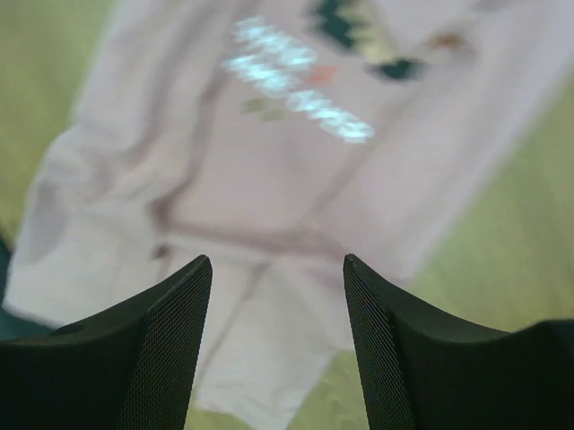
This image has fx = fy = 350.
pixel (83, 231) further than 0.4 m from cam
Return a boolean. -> false
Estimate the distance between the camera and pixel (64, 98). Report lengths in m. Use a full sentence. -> The depth at pixel (64, 98) is 0.263 m.
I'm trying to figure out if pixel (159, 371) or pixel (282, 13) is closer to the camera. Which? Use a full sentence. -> Of pixel (159, 371) and pixel (282, 13), nearest the camera position is pixel (159, 371).
